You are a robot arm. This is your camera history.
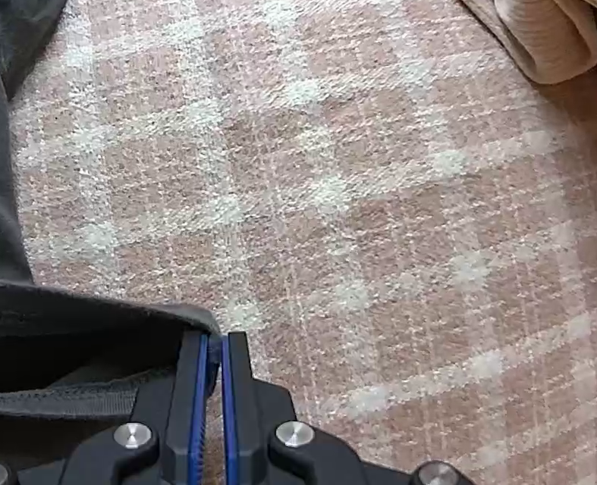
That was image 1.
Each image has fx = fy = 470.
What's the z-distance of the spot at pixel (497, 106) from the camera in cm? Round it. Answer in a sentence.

The z-distance from the camera to the spot at pixel (497, 106) is 18 centimeters.

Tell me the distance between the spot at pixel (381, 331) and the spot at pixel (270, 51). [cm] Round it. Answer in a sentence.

The spot at pixel (381, 331) and the spot at pixel (270, 51) are 12 centimeters apart.

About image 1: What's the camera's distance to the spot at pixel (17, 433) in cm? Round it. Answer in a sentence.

The spot at pixel (17, 433) has a depth from the camera of 14 centimeters.

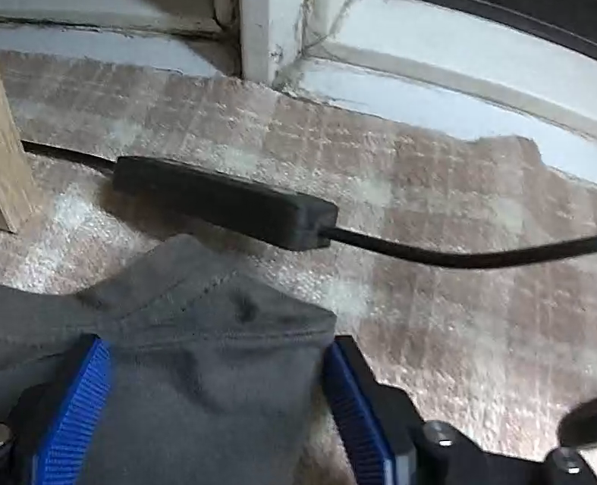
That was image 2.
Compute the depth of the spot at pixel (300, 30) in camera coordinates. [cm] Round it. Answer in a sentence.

The picture puts the spot at pixel (300, 30) at a depth of 20 centimeters.

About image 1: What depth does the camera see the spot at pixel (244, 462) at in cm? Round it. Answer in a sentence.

The distance between the camera and the spot at pixel (244, 462) comes out to 8 centimeters.

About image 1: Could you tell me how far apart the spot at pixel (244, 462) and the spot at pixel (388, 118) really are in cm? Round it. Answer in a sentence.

The spot at pixel (244, 462) and the spot at pixel (388, 118) are 14 centimeters apart.

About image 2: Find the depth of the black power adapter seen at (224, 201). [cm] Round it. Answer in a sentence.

The distance from the camera to the black power adapter seen at (224, 201) is 14 centimeters.

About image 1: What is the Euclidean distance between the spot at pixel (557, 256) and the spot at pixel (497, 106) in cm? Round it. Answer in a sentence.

The distance of the spot at pixel (557, 256) from the spot at pixel (497, 106) is about 7 centimeters.

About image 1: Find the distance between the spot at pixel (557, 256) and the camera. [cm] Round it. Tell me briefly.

The spot at pixel (557, 256) sits 18 centimeters from the camera.

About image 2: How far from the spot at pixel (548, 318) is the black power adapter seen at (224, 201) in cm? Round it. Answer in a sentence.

Measured in 3D, the distance from the black power adapter seen at (224, 201) to the spot at pixel (548, 318) is 12 centimeters.

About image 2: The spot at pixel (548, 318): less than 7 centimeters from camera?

No.

